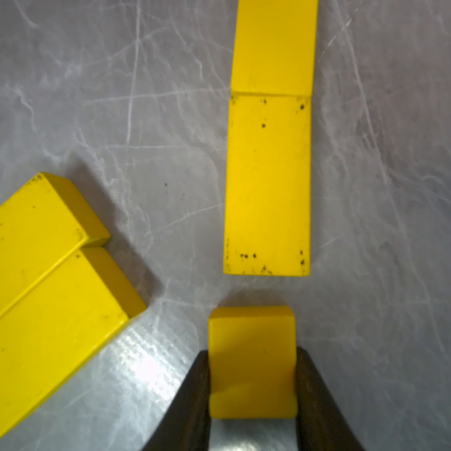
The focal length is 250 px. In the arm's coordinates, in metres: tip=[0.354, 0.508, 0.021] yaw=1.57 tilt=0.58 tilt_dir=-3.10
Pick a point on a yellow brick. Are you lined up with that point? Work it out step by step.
Yellow brick: at (10, 370)
Where the gripper would land: (256, 364)
Offset right in the image ≈ -0.085 m
Offset up in the image ≈ 0.000 m
Image right, in the arm's axes = (cos(yaw), sin(yaw)) = (cos(1.57), sin(1.57)) = (0.001, 1.000)
Image up, in the arm's axes = (-sin(yaw), cos(yaw)) = (-1.000, 0.001)
Move = offset right · image right + offset up · image up = -0.085 · (0.001, 1.000) + 0.000 · (-1.000, 0.001) = (0.000, -0.085) m
New position = tip + move = (0.354, 0.508) + (0.000, -0.085) = (0.354, 0.423) m
Length of the move = √(0.000² + (-0.085)²) = 0.085 m
Lined up (within 0.02 m)? 0.085 ≥ 0.02, so no
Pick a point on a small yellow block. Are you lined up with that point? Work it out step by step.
Small yellow block: at (273, 57)
Where the gripper would land: (256, 364)
Offset right in the image ≈ 0.006 m
Offset up in the image ≈ 0.108 m
Image right, in the arm's axes = (cos(yaw), sin(yaw)) = (cos(1.57), sin(1.57)) = (0.001, 1.000)
Image up, in the arm's axes = (-sin(yaw), cos(yaw)) = (-1.000, 0.001)
Move = offset right · image right + offset up · image up = 0.006 · (0.001, 1.000) + 0.108 · (-1.000, 0.001) = (-0.108, 0.006) m
New position = tip + move = (0.354, 0.508) + (-0.108, 0.006) = (0.246, 0.514) m
Length of the move = √((-0.108)² + 0.006²) = 0.108 m
Lined up (within 0.02 m)? 0.108 ≥ 0.02, so no
